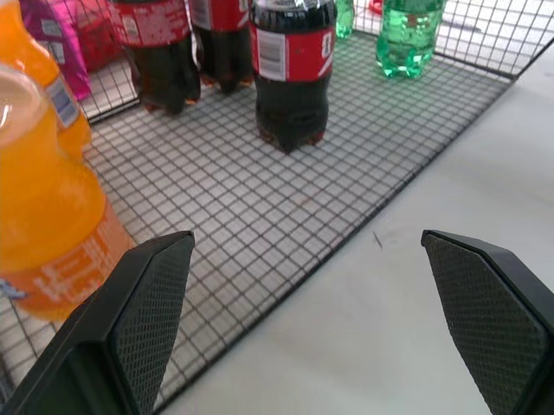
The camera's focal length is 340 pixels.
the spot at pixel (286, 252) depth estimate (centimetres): 22
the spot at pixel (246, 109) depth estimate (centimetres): 33
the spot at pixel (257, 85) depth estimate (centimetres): 26
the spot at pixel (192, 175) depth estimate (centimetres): 27
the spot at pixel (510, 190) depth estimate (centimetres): 25
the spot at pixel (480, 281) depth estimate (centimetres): 7
